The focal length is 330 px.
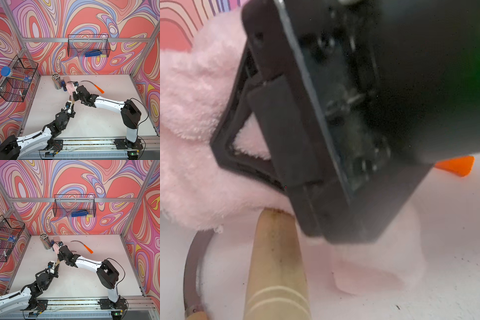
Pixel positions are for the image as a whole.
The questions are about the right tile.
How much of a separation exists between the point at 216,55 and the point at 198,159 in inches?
1.97

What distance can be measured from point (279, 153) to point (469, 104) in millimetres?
49

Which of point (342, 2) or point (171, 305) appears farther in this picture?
point (171, 305)

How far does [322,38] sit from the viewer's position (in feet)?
0.29

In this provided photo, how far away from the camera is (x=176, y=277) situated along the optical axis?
0.992 ft

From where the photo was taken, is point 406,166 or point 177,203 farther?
point 177,203

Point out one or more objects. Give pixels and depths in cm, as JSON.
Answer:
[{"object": "fluffy pink rag", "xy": [175, 123], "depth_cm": 15.5}]

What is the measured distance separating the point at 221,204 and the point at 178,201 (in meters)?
0.03

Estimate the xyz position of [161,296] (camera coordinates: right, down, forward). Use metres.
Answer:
(-0.147, 0.118, 0.285)

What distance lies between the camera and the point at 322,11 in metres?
0.09

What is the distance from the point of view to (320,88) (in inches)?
3.29

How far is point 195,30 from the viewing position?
20.48 inches

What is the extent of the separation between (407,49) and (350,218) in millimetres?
43

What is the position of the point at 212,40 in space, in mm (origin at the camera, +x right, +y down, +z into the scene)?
(-51, -52, 150)

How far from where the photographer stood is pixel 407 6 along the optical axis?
89mm

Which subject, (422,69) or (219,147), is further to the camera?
(219,147)

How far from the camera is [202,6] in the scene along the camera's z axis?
511 millimetres

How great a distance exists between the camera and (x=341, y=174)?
8.5 cm
